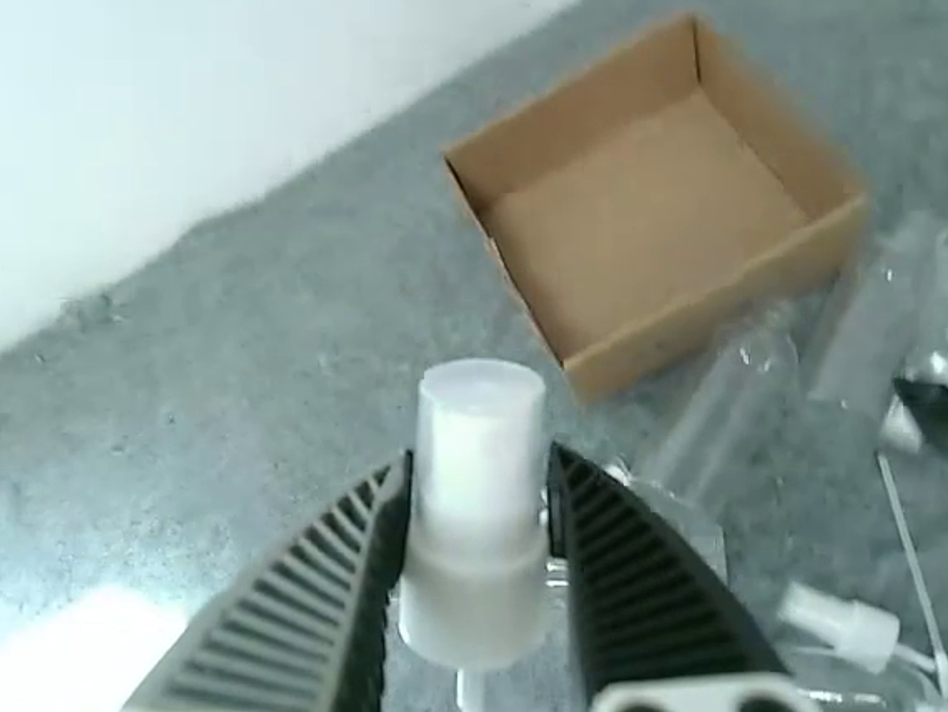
Would you mind estimating how wide the cardboard box is?
A: 124 millimetres B: 177 millimetres C: 251 millimetres
B

